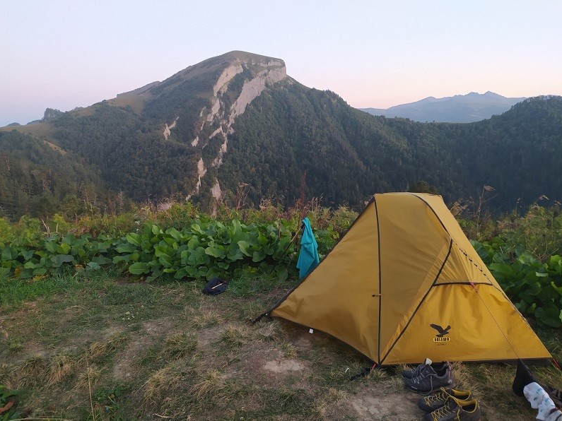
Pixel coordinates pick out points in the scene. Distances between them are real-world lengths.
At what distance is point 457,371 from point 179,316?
3.03m

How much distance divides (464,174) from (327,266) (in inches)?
3324

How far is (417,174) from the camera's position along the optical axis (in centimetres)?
7666

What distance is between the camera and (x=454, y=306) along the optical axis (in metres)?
3.14

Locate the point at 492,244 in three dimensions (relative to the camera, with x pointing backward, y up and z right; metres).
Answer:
(-5.37, -0.54, 3.33)

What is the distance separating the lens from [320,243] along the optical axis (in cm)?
574

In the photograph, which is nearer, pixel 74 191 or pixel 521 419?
pixel 521 419

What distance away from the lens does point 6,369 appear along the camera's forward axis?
3.17 metres

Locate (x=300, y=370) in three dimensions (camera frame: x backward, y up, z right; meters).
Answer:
(-3.08, -1.45, 0.17)

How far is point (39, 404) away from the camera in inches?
110

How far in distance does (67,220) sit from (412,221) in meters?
8.27

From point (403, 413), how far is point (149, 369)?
87.3 inches

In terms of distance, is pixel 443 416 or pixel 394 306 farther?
pixel 394 306

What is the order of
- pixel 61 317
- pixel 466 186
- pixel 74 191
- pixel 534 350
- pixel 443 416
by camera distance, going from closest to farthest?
pixel 443 416 < pixel 534 350 < pixel 61 317 < pixel 74 191 < pixel 466 186

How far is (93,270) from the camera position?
5.44m

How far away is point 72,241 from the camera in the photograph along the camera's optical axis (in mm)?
5867

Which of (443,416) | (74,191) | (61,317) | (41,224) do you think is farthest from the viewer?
(74,191)

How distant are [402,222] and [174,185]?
224 ft

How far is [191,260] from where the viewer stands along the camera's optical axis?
5247 millimetres

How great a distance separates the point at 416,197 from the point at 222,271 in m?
3.08

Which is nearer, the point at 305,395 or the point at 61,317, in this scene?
the point at 305,395

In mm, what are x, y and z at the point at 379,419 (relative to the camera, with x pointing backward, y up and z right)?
(-2479, -1521, 720)

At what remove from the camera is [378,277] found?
11.2 feet
